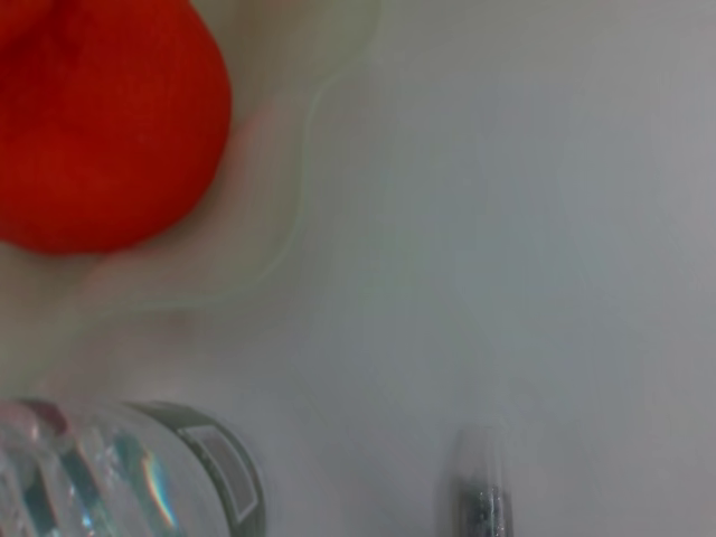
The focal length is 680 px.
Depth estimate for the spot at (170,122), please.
About 7.5 inches
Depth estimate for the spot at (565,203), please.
About 8.6 inches
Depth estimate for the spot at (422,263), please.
About 8.4 inches
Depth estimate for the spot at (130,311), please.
About 8.3 inches
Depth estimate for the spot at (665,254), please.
About 8.5 inches
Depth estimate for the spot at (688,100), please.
About 8.9 inches
